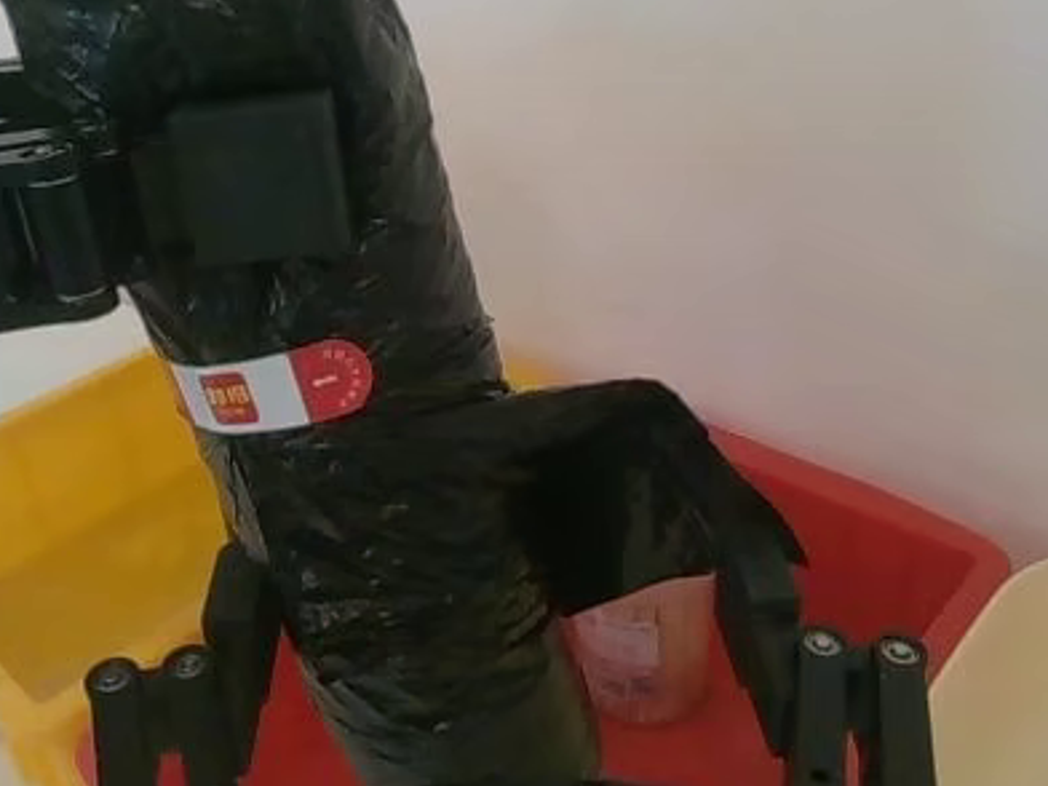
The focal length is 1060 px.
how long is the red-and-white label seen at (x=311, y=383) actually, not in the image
3 centimetres
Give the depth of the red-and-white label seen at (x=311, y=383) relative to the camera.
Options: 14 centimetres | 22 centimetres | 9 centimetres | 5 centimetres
14 centimetres
